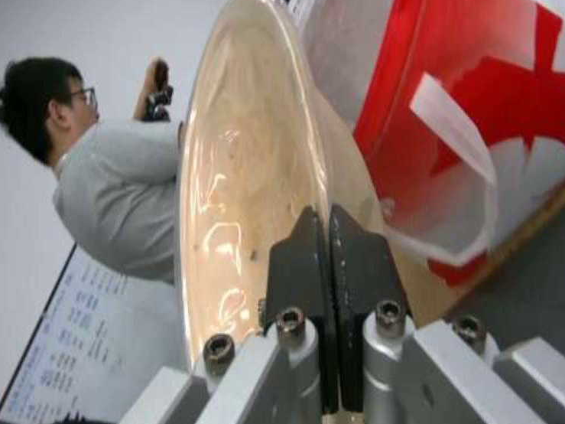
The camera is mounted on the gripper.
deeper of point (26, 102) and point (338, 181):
point (26, 102)
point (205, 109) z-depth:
23.6 cm
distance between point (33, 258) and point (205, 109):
273.4 cm
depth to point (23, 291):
236.1 cm
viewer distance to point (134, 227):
100.2 cm
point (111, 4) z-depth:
327.4 cm
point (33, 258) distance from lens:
244.7 cm
